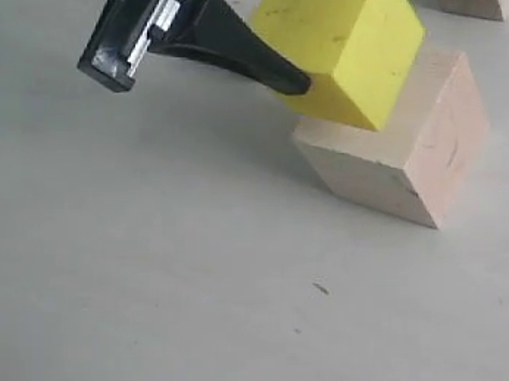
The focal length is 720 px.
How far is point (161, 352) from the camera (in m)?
0.511
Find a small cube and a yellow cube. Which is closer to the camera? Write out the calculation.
Small cube: at (402, 169), depth ~ 39.5 cm
Yellow cube: at (334, 13), depth ~ 34.0 cm
Comparison: 34.0 < 39.5
Closer: yellow cube
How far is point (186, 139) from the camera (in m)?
0.583
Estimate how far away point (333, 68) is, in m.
0.334
